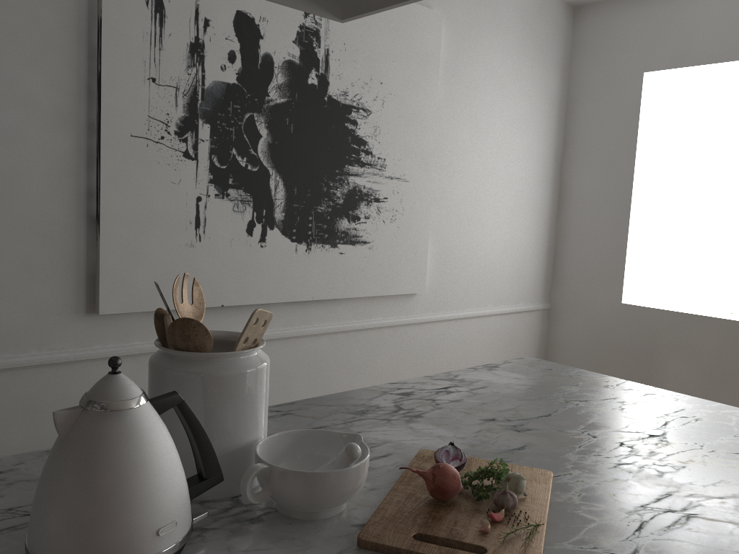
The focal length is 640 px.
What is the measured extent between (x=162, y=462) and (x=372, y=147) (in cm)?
224

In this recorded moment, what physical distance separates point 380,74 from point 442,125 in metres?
0.49

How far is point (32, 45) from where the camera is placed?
1.92m

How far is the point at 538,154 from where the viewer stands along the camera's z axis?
367 centimetres

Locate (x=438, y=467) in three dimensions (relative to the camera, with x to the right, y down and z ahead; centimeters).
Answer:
(10, 27, 90)

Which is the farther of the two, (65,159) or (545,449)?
(65,159)

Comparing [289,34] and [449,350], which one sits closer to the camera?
[289,34]

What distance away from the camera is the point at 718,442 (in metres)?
1.24

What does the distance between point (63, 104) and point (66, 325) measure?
0.70 meters

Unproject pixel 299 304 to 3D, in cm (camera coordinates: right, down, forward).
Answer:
(-29, 12, 268)

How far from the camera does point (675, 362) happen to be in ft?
11.1

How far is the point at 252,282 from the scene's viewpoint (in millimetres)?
2471

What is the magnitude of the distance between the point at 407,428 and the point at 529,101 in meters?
2.77

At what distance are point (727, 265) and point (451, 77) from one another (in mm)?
1875

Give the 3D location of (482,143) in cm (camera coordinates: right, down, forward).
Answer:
(59, -70, 334)

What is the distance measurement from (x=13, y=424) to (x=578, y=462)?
5.69ft

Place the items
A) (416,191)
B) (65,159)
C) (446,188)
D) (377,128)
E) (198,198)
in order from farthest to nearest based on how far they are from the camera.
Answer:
(446,188)
(416,191)
(377,128)
(198,198)
(65,159)

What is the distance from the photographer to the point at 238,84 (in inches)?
91.9

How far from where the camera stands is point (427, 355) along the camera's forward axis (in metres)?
3.24

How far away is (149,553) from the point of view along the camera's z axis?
68 centimetres

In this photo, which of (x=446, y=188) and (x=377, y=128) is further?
(x=446, y=188)

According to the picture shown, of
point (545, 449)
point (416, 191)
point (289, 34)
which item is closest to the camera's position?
point (545, 449)

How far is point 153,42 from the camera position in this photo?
2.11m
